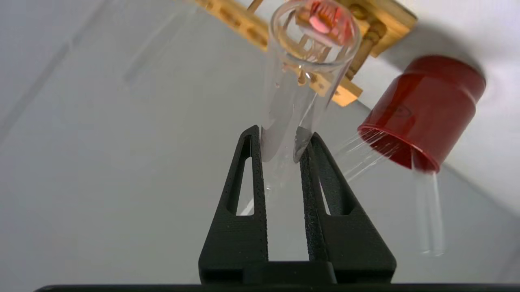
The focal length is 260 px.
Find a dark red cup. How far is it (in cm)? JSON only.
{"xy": [426, 109], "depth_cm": 22.4}
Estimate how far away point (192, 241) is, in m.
0.444
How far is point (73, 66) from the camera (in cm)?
43.6
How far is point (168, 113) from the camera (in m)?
0.440
